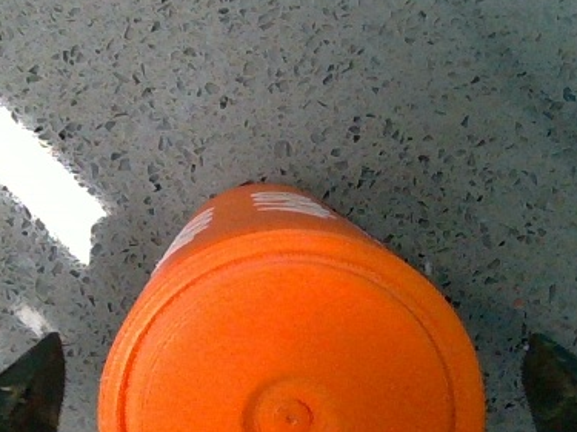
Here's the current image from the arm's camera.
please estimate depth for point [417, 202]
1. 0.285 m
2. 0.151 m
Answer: 2.
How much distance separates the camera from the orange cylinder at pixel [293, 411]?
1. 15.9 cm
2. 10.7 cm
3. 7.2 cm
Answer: 3.
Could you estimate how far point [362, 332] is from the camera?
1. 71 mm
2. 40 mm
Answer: 1.
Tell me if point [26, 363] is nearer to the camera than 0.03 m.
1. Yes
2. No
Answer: 2.
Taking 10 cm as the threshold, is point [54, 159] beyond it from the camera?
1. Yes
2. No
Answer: 1.
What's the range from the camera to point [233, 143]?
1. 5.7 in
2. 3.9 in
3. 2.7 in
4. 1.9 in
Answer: 1.
